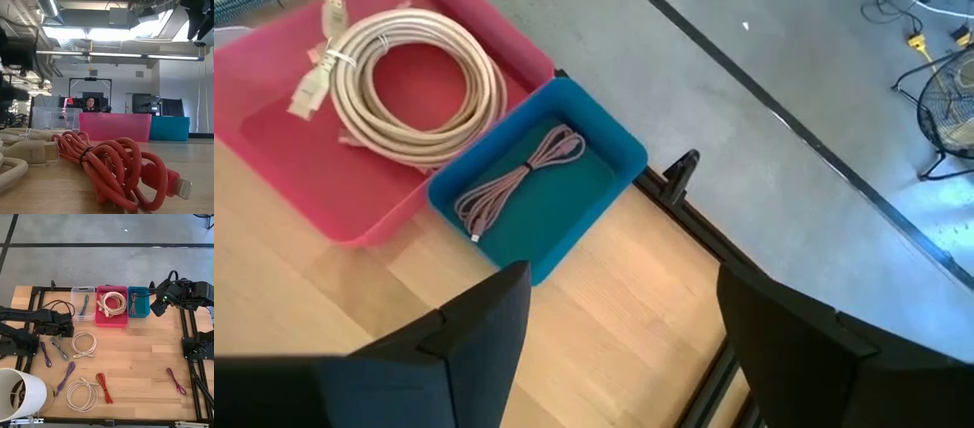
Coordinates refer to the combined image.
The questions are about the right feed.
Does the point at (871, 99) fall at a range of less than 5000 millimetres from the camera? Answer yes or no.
Yes

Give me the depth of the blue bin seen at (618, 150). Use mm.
405 millimetres

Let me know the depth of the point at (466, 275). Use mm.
371 millimetres

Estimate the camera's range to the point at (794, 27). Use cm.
190.8 centimetres

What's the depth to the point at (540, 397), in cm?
36.0 centimetres

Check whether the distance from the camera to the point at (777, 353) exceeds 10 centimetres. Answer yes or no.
No

